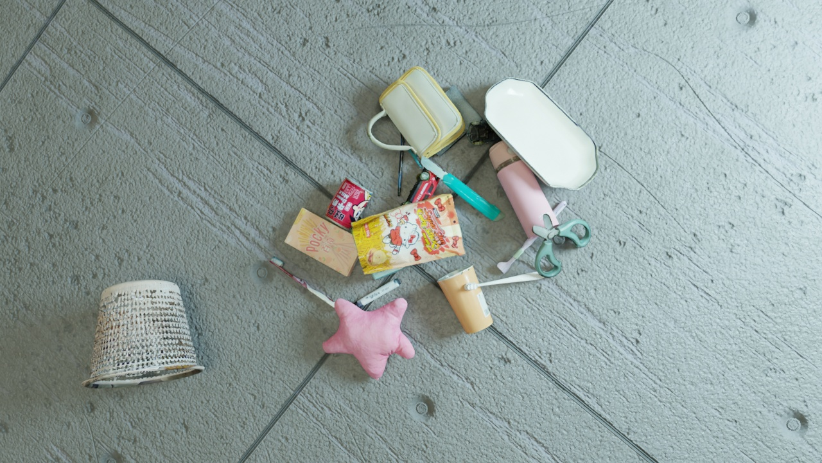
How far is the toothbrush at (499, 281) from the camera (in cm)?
115.5
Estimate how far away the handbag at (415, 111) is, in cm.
119.4
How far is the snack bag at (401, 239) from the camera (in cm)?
115.4
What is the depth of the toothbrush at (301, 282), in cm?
125.5
